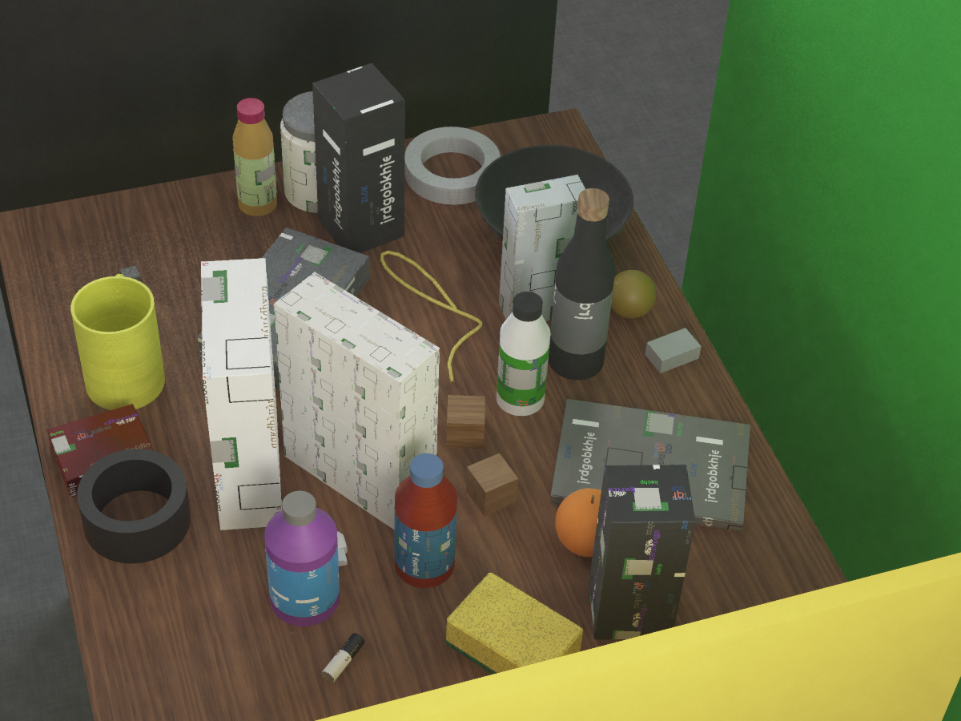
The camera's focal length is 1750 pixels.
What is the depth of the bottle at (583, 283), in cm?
175.0
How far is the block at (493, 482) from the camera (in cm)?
178.4
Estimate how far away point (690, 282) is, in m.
2.47
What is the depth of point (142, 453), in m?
1.71
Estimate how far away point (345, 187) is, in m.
1.91
